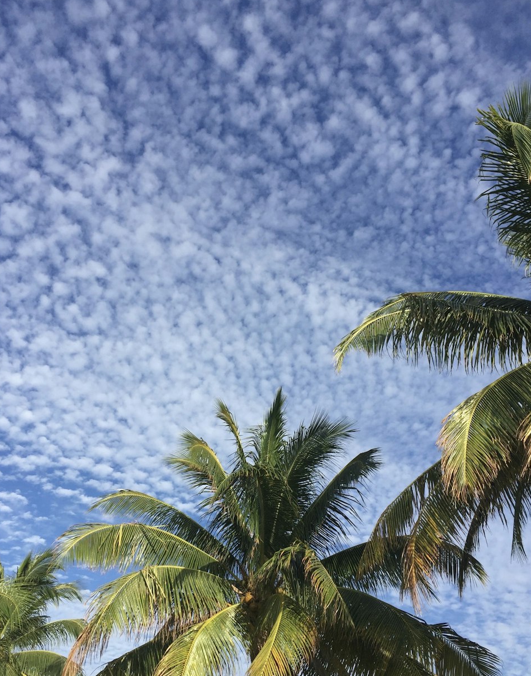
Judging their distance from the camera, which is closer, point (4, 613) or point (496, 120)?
point (496, 120)

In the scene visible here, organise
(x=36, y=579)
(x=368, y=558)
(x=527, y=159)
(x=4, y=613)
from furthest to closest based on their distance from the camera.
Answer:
1. (x=36, y=579)
2. (x=4, y=613)
3. (x=368, y=558)
4. (x=527, y=159)

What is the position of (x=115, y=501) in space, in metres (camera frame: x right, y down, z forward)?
(-2.86, 3.14, 13.02)

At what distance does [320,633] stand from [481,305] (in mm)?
6259

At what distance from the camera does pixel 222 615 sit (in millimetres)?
10922

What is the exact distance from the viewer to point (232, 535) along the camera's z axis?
13.3 metres

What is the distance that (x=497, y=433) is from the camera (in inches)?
321

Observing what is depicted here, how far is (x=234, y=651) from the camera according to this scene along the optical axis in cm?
1041

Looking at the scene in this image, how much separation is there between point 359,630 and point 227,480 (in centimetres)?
331

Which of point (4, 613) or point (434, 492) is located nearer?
point (434, 492)

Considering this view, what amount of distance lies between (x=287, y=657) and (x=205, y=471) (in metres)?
4.80

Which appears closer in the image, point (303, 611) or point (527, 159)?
point (527, 159)

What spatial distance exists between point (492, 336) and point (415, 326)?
1.07 m

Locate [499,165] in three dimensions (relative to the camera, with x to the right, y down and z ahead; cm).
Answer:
(309, -228, 905)

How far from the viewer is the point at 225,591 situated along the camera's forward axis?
12.1 m

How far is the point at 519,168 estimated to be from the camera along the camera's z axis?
8.85 m

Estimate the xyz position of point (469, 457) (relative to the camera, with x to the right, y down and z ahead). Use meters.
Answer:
(2.32, 1.36, 7.76)

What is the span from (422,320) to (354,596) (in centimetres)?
520

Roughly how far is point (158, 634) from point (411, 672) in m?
4.39

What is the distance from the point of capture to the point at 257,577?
39.6 feet

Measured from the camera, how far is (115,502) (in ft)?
42.8

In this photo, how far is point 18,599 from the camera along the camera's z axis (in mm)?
13924

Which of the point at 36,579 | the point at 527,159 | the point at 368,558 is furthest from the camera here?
the point at 36,579
